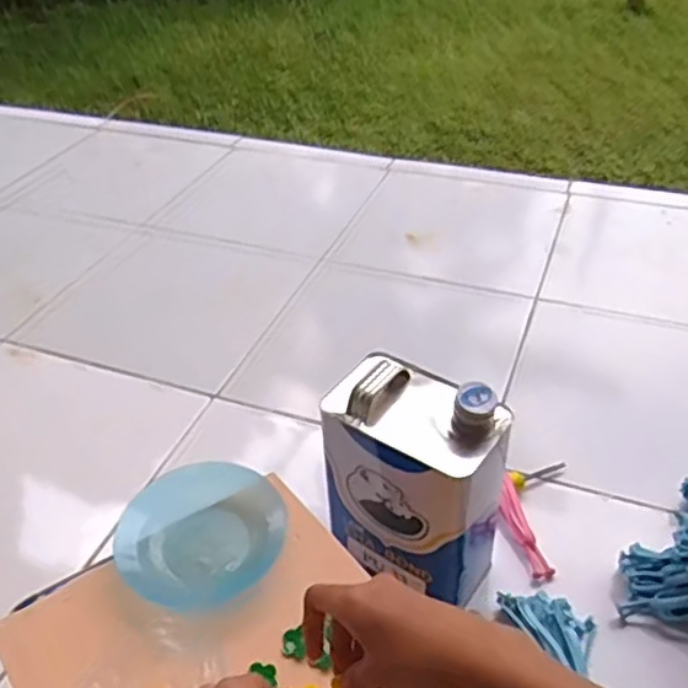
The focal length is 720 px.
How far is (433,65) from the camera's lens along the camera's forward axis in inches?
103.63

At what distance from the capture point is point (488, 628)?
0.367m

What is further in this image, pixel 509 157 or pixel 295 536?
pixel 509 157

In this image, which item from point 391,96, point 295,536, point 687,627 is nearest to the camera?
point 295,536

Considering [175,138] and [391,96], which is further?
[391,96]

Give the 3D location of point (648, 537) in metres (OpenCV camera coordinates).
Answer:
(0.376, 0.239, 0.894)

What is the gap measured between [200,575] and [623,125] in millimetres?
2128

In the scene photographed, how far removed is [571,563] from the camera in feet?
3.368

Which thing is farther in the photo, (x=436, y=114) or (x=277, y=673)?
(x=436, y=114)

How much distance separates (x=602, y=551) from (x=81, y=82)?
230.5cm

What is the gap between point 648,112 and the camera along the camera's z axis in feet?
7.372

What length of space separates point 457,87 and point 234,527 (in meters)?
2.191

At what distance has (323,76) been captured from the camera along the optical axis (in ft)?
8.267

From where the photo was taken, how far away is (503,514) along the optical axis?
845 millimetres

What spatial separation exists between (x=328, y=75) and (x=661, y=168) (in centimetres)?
115.2

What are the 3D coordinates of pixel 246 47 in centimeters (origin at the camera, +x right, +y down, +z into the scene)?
(-36.6, -111.0, 270.8)

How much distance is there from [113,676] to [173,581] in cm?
9.6

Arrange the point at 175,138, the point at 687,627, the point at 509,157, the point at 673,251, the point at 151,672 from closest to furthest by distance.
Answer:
the point at 151,672, the point at 687,627, the point at 673,251, the point at 175,138, the point at 509,157

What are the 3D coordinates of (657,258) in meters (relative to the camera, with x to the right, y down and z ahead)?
(0.574, -0.156, 1.322)

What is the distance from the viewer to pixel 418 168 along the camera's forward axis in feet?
5.253

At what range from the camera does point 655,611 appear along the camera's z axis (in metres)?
0.753

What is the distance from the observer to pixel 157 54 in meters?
2.663

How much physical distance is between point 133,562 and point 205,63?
93.49 inches
